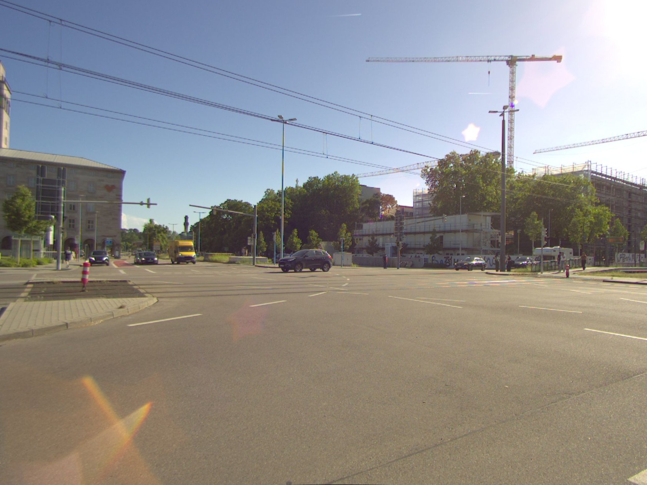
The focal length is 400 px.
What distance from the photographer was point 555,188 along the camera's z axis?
71.9 meters

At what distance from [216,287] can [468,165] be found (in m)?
73.6

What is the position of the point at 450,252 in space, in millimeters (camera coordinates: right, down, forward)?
(20803, 1539, 64335)

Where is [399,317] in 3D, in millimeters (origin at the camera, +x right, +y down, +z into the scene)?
(1554, 1468, 8035)

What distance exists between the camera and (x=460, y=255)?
62.4 m

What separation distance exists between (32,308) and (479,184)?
245 ft

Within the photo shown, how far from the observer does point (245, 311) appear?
8.17 meters

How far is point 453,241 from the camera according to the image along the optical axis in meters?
66.2

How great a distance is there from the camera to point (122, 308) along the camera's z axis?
798 centimetres

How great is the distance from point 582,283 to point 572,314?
11152 millimetres

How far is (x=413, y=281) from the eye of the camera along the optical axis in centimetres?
1721

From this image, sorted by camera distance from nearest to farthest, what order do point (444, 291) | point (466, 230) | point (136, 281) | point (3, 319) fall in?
point (3, 319) < point (444, 291) < point (136, 281) < point (466, 230)

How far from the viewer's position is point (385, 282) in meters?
16.6

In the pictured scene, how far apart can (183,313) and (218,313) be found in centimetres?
64

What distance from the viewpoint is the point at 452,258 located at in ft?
209

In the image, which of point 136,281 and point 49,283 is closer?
point 49,283

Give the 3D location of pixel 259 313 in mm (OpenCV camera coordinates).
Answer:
(-1289, 1381, 8083)

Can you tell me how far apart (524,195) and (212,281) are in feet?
241

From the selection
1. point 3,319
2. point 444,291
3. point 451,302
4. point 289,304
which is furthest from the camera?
point 444,291

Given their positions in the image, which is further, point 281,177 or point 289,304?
point 281,177

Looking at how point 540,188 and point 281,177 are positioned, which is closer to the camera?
point 281,177

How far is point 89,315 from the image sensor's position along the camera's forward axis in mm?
7161

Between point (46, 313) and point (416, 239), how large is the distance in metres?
70.5
